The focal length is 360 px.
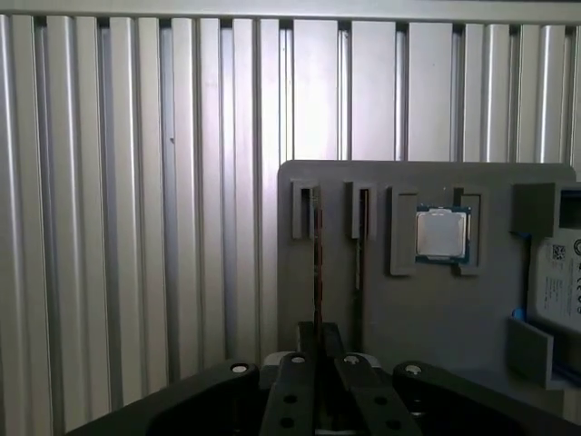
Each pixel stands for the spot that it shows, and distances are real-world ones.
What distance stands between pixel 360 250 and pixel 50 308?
0.699 ft

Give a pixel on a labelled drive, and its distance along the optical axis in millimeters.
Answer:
[556, 282], 217 millimeters

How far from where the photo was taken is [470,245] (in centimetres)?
23.3

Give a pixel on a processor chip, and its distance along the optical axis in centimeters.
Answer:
(442, 233), 23.2 centimeters

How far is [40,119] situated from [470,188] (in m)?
0.28

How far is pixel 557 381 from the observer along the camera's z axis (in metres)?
0.21

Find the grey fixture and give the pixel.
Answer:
(399, 309)

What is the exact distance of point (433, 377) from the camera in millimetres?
100

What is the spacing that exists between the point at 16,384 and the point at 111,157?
0.17 meters

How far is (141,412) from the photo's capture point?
82mm

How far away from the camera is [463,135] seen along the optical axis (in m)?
0.24

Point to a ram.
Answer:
[317,272]

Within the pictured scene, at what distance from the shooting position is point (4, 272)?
0.24 metres

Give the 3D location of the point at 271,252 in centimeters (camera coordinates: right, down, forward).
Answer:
(-1.3, 2.1, 24.4)

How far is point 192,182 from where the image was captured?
0.786ft

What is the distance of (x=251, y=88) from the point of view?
0.781 feet

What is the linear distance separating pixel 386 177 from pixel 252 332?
13.9cm

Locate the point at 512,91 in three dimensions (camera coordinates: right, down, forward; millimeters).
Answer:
(154, -91, 247)
